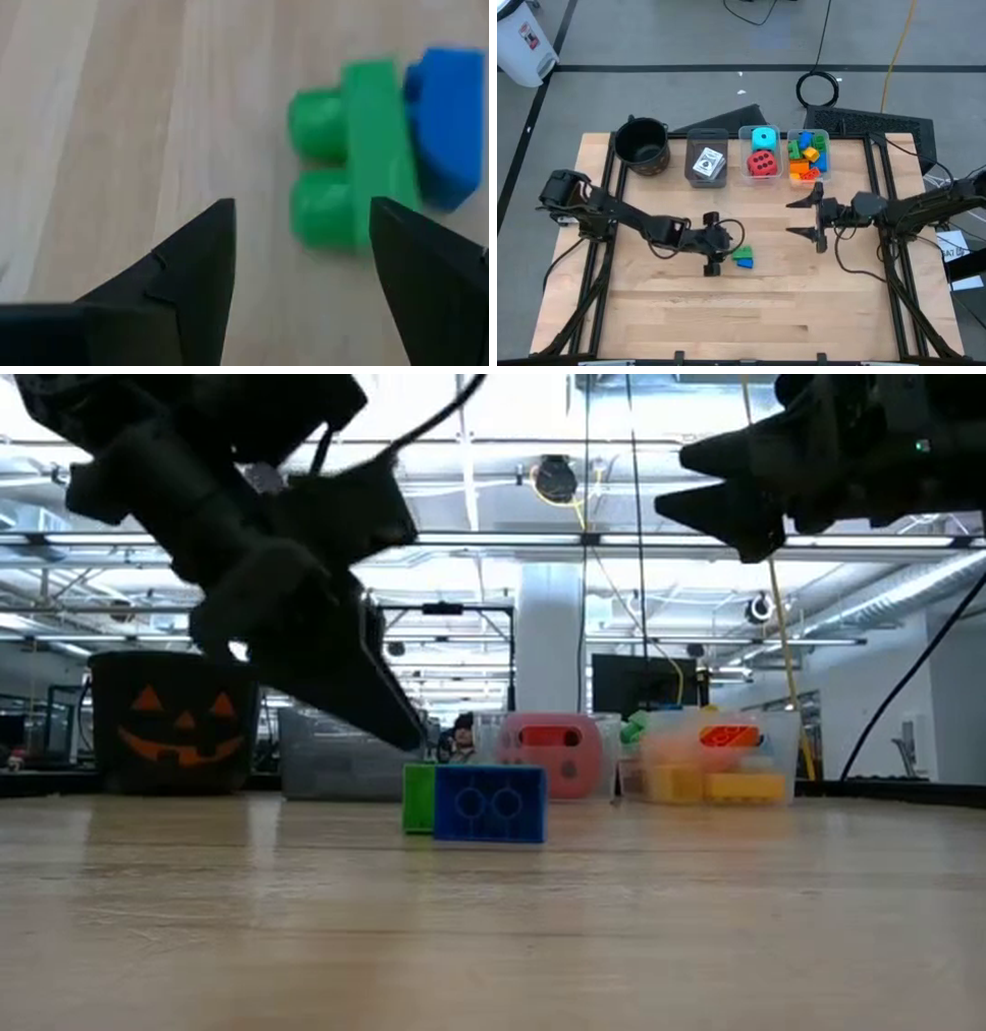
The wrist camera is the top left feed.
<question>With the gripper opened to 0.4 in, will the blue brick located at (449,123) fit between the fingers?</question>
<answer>Nope.</answer>
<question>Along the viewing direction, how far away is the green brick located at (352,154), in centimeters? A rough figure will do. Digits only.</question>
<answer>13</answer>
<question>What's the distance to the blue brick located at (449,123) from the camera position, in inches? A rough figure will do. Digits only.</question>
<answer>5</answer>
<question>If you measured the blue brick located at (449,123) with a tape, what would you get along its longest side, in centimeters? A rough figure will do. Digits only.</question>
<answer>6</answer>
